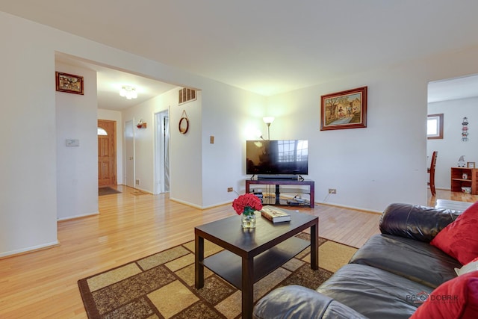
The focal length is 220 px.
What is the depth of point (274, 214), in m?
1.883
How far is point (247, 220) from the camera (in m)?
1.671
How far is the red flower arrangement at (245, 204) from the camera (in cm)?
162.2
